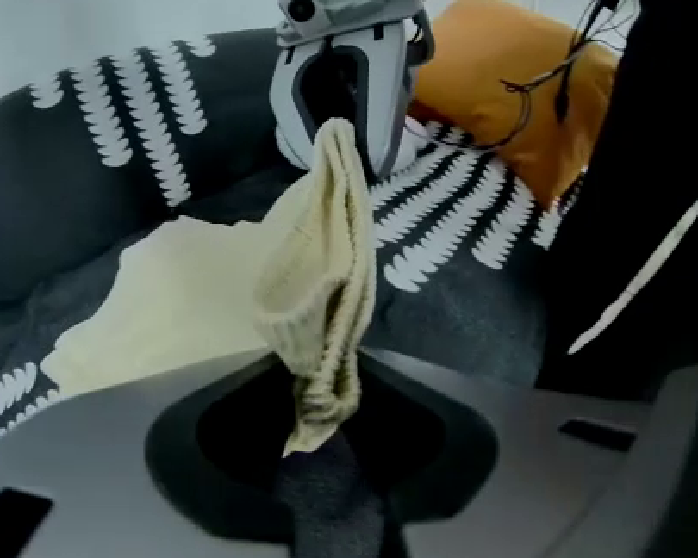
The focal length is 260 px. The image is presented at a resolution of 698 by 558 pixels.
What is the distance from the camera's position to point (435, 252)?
13.20 inches

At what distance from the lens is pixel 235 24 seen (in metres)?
0.325

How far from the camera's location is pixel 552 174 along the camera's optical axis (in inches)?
14.38

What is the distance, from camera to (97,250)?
29.6cm

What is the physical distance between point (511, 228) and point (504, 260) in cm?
7.6

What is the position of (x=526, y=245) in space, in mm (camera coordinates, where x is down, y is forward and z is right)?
(-40, 360, 268)

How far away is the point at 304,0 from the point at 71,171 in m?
0.387

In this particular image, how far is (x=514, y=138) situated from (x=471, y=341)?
0.366 m

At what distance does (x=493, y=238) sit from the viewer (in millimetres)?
364

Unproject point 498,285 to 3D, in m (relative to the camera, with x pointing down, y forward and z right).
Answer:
(0.013, 0.316, 0.189)

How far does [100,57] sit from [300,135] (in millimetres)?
415

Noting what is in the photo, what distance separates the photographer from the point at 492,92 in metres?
0.381

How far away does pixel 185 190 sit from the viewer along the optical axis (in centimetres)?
37.0

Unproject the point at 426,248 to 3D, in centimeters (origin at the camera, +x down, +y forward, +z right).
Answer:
(-3.7, 33.8, 10.2)

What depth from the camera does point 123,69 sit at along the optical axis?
0.697 ft

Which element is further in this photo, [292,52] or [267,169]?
[267,169]

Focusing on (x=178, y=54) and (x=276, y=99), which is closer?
(x=276, y=99)

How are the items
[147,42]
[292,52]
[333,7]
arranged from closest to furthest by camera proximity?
[333,7]
[292,52]
[147,42]

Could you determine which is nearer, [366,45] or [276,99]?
[366,45]

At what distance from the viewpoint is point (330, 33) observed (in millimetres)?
122

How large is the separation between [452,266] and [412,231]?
0.244ft

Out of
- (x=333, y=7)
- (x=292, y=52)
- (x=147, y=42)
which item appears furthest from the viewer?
(x=147, y=42)

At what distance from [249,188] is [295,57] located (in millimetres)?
309
